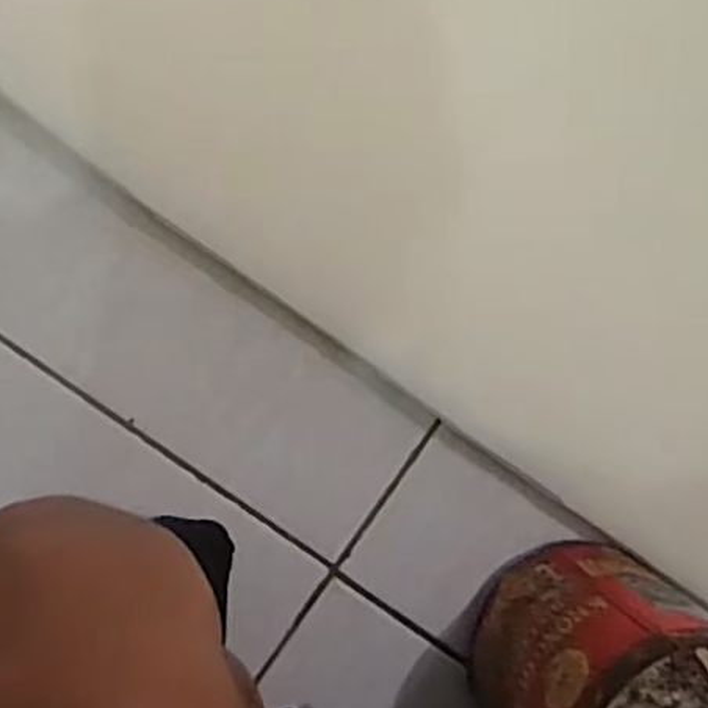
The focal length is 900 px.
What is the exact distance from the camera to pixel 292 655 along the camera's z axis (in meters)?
0.612

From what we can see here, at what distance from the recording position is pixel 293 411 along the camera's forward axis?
1.962ft

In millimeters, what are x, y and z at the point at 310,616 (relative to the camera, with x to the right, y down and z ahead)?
(-30, 175, 613)

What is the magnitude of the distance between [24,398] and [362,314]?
0.222 meters

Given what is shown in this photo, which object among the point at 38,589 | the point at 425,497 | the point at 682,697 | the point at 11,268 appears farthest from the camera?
the point at 425,497

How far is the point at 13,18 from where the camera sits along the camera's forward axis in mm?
492

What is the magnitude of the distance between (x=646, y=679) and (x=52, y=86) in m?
0.459

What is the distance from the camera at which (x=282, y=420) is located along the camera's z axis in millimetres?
598

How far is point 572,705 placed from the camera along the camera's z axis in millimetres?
505

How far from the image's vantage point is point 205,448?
0.588 m

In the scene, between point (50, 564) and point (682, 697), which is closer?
point (50, 564)

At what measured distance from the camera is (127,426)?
57.6 cm

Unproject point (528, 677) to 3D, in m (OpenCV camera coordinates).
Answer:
(0.101, 0.188, 0.546)

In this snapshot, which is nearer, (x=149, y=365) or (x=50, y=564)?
(x=50, y=564)

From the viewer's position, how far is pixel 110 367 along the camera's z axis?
571mm

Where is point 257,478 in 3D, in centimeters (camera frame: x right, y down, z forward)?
(-6.5, 8.2, 59.7)

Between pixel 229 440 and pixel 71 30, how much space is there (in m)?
0.272

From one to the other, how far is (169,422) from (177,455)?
0.022m

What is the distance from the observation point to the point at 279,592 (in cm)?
60.5

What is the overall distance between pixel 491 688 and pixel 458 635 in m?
0.046

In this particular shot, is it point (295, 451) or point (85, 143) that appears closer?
point (85, 143)

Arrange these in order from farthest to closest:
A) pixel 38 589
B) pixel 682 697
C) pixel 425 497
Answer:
1. pixel 425 497
2. pixel 682 697
3. pixel 38 589
